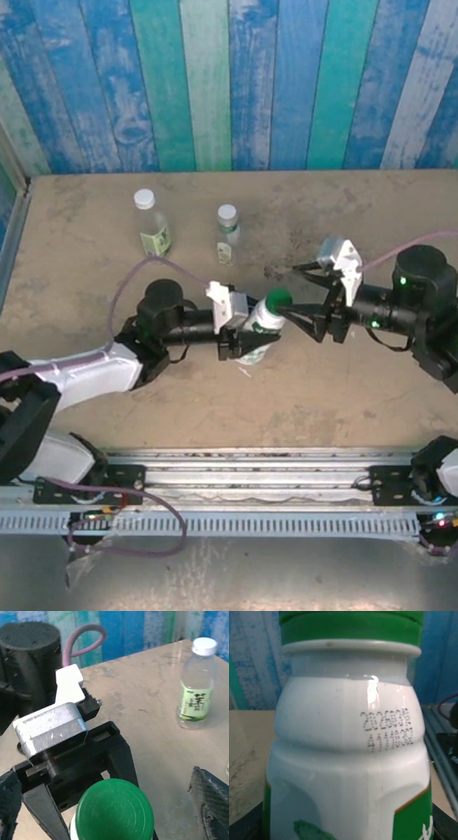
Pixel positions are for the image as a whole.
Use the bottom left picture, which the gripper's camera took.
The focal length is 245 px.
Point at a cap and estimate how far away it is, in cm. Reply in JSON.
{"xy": [114, 814], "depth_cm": 11.9}
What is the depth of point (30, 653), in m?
0.212
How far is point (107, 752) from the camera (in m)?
0.210
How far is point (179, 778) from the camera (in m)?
0.452
